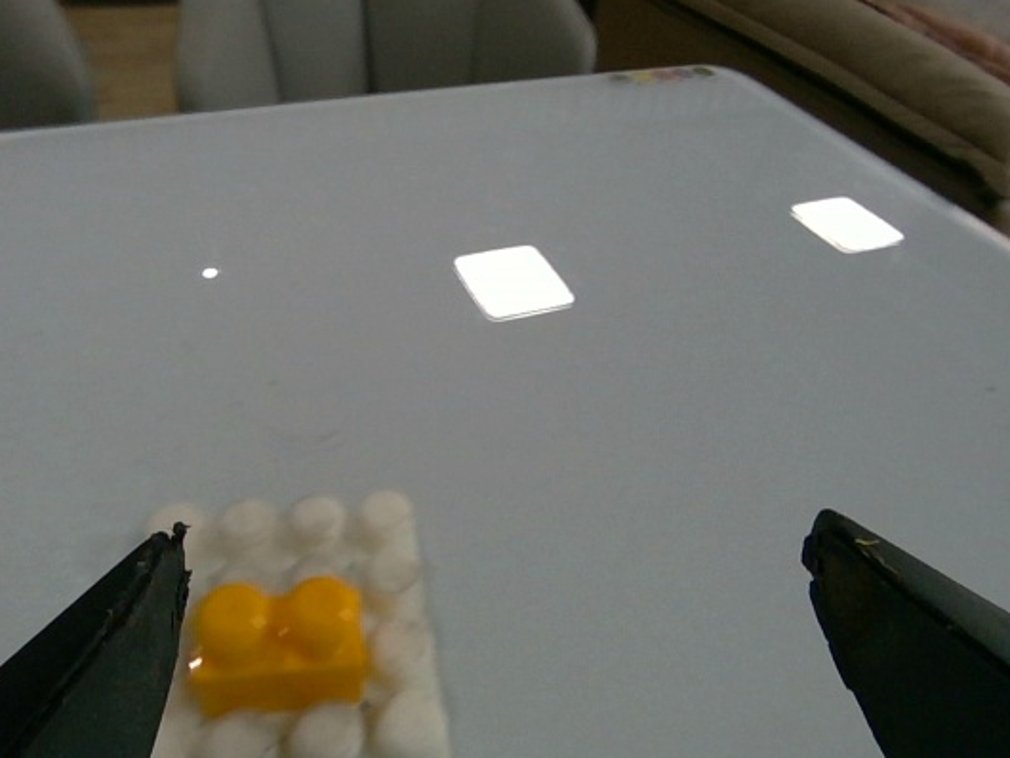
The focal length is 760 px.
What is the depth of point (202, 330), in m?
0.450
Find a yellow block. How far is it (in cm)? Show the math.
Position in the image: (279, 642)
Opposite edges: (192, 654), (365, 640)
Apparent span = sqrt((365 - 192)^2 + (654 - 640)^2) = 174 px
Real span ≈ 5.8 cm
Distance from the camera = focal length * real span / apparent span = 760 * 5.8 / 174 = 25.3 cm
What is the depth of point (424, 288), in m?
0.497
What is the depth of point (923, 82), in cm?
86.9
